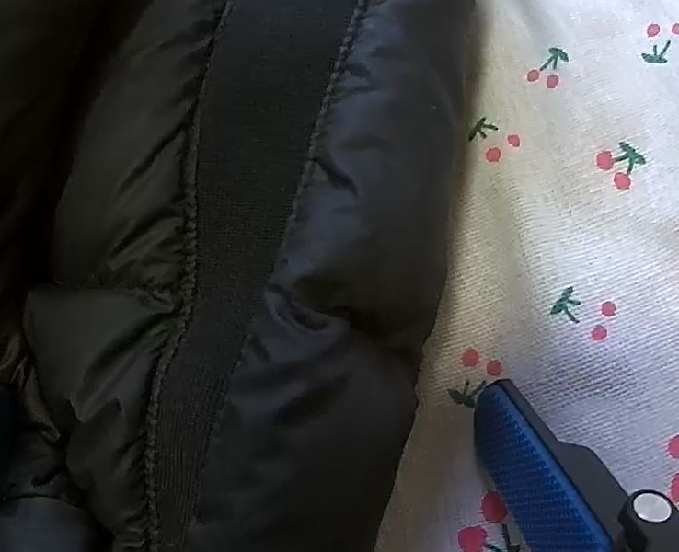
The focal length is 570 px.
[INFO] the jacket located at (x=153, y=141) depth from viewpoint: 98 millimetres
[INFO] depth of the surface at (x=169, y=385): 85 millimetres
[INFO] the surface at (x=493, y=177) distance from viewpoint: 129 millimetres
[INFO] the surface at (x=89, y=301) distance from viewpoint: 95 millimetres
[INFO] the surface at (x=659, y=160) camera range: 114 millimetres
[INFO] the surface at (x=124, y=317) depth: 91 millimetres
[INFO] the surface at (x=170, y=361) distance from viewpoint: 87 millimetres
